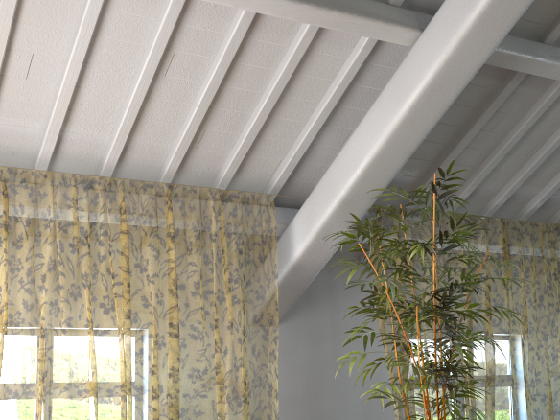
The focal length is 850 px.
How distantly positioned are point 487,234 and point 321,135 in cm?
515

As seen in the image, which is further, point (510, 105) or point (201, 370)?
point (201, 370)

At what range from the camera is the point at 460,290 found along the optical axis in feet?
17.4

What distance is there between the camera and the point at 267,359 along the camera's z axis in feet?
37.5

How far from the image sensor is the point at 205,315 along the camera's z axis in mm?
11802

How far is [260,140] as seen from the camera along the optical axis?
20.0 feet

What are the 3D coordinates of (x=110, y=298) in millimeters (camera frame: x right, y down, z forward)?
(-2358, 1245, 11996)

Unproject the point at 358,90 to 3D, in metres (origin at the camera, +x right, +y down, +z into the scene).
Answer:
(0.54, -0.82, 5.89)

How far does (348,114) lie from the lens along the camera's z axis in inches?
239

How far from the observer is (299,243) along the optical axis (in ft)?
20.7

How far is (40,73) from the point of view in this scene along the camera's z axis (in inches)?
204

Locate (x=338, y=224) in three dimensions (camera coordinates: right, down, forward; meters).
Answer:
(0.43, 0.11, 6.12)

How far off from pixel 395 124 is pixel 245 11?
1.15 m

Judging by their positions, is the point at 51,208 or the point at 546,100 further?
the point at 51,208

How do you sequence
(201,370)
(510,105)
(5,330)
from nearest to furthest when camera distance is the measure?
(510,105), (201,370), (5,330)

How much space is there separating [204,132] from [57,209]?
6383mm

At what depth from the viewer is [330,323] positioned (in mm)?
7416

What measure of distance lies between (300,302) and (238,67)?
2.55 m

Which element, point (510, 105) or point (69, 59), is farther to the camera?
point (510, 105)

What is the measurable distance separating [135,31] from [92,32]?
0.26 metres

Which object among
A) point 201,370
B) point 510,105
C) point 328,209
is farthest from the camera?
point 201,370

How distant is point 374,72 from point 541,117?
1.64 metres

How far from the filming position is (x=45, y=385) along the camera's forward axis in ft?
34.6
